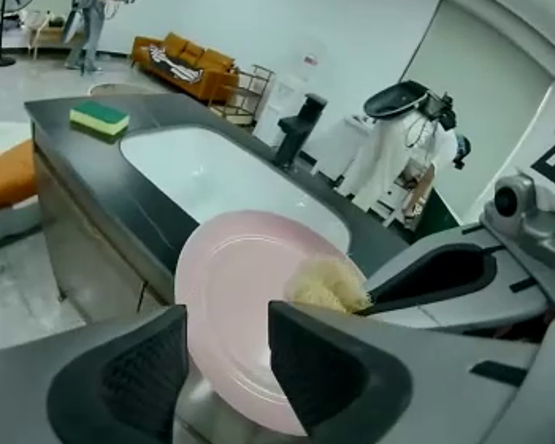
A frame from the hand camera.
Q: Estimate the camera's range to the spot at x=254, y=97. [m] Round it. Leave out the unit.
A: 2.86
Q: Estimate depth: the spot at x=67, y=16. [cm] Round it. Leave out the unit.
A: 177
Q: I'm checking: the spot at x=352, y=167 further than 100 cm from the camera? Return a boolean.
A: true
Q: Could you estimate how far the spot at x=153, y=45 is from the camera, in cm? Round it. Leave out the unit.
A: 274
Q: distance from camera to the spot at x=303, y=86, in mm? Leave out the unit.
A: 2399
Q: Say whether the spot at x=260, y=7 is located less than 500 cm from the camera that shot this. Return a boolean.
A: true
